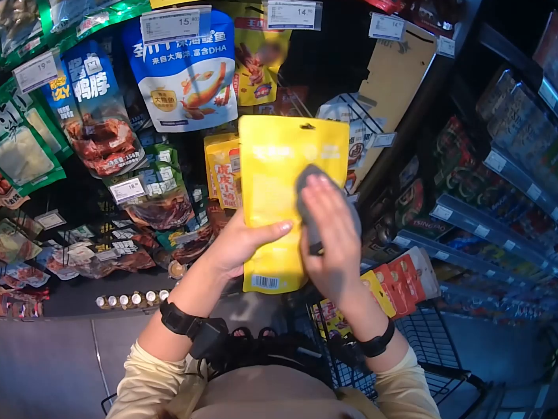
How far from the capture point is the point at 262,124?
261 millimetres

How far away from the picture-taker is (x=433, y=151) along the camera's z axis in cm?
67.3

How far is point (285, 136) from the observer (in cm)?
27.0

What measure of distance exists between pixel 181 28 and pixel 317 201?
0.260 metres

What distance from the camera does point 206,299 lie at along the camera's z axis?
0.301 meters

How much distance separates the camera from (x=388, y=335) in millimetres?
303

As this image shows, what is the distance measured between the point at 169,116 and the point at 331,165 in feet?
1.013

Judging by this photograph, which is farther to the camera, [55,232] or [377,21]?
[55,232]

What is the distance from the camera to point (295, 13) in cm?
22.6

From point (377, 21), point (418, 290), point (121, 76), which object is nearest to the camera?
point (377, 21)

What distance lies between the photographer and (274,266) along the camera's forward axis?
32.7 cm

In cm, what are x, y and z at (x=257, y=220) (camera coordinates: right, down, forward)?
(-2.7, 1.4, 30.5)

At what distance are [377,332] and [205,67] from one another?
48.3 cm

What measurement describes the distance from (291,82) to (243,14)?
0.999ft

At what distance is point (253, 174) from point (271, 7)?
20.9cm

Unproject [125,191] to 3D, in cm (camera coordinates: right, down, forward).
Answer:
(-29.4, -3.4, 39.7)

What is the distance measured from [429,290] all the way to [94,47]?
979 mm

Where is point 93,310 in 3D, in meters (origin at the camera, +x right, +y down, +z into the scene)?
(-1.184, 0.674, 1.127)

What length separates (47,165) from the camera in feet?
1.038

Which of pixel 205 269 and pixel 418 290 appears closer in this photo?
pixel 205 269

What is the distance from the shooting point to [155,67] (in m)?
0.299

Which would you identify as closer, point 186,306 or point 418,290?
point 186,306

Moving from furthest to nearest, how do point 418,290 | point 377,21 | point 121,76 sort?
point 418,290
point 121,76
point 377,21
